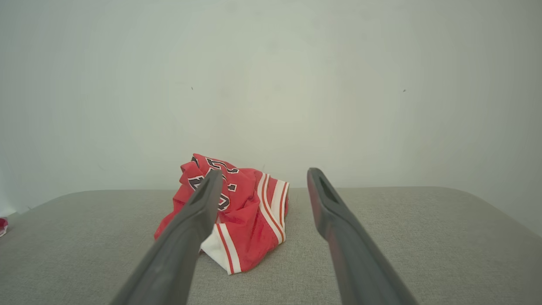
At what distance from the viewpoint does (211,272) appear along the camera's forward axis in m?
0.263

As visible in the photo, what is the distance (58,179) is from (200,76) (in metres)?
0.728

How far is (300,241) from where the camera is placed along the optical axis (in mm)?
306

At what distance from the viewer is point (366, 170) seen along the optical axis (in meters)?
0.619

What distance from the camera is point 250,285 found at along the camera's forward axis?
0.242 m

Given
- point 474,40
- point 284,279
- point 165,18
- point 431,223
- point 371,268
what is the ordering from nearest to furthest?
1. point 371,268
2. point 284,279
3. point 431,223
4. point 474,40
5. point 165,18

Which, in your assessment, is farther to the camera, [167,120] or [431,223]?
[167,120]

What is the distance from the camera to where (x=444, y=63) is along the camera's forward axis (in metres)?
0.526

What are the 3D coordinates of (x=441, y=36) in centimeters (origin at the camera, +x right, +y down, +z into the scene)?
(41.2, -28.0, 51.4)

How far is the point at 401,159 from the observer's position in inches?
23.50

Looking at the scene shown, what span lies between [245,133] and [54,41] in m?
0.668

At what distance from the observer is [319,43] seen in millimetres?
560

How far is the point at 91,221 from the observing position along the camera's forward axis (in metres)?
0.403

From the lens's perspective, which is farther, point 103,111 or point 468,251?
point 103,111

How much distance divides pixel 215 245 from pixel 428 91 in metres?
0.618

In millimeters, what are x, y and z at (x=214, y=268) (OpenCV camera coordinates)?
(-74, 153, 270)

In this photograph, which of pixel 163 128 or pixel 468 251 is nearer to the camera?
pixel 468 251

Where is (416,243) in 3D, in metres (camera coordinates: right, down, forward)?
(0.208, 0.129, 0.287)

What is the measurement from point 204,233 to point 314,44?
0.584 m

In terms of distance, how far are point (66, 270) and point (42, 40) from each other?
78.0 centimetres

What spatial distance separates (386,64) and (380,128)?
6.32 inches

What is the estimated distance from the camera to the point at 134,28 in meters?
0.617

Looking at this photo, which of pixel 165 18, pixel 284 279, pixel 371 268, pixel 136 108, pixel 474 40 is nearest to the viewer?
pixel 371 268
